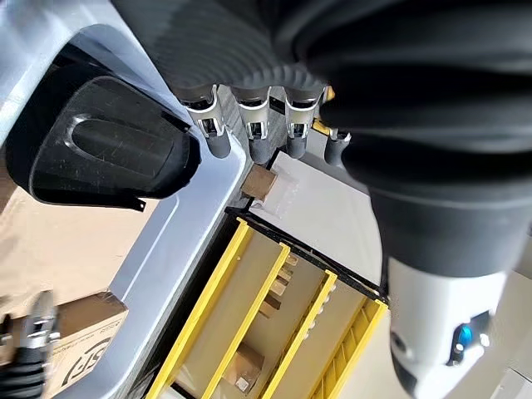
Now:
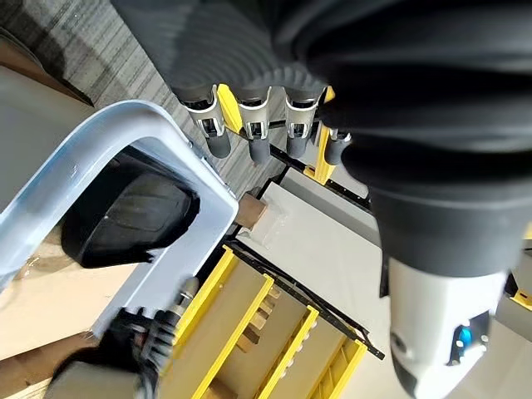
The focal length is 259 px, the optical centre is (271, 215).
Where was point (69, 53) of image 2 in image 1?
hidden
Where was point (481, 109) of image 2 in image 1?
on the gripper
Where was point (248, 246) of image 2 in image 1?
[262, 218]
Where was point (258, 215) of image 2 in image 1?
[268, 185]
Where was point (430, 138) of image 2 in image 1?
on the gripper
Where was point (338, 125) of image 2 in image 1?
on the gripper
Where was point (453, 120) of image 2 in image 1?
on the gripper
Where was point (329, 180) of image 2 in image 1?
hidden
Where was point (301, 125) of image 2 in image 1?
on the gripper
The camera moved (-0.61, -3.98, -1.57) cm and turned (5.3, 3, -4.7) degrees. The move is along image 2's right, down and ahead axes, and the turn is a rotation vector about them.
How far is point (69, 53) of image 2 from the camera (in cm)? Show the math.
Same point in image 1: hidden, so can't triangulate
Depth by eye ≈ 54.1 cm
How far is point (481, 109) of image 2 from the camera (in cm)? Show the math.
Same point in image 1: it moves with the camera, so can't triangulate
Depth by eye ≈ 4.3 cm
